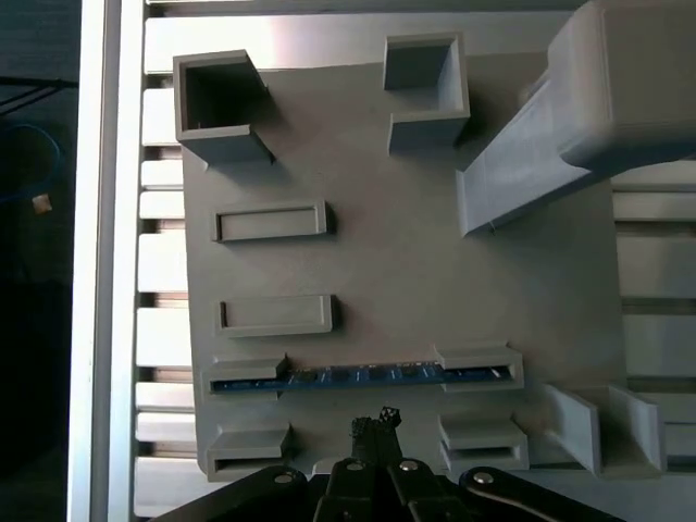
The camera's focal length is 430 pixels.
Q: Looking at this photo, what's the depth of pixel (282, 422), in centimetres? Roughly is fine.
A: 22 centimetres
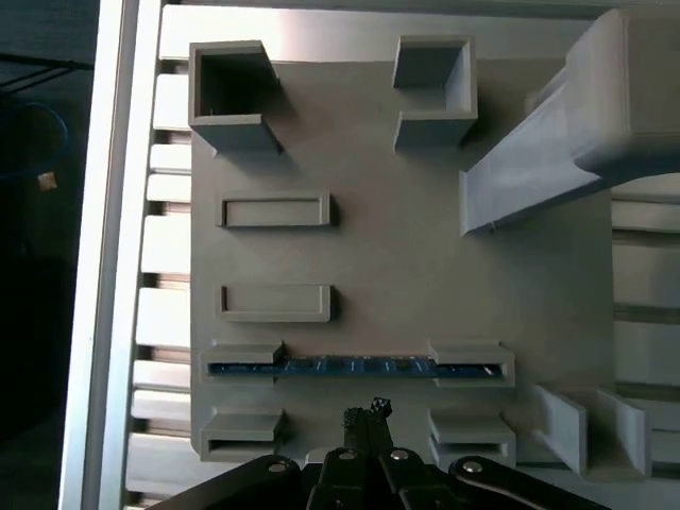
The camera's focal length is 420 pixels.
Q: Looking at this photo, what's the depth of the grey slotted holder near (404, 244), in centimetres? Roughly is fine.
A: 21 centimetres
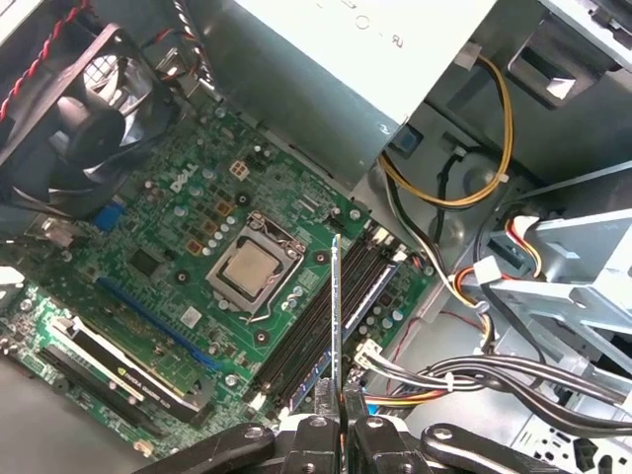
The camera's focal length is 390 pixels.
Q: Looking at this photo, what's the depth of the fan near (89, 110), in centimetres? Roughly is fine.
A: 19 centimetres
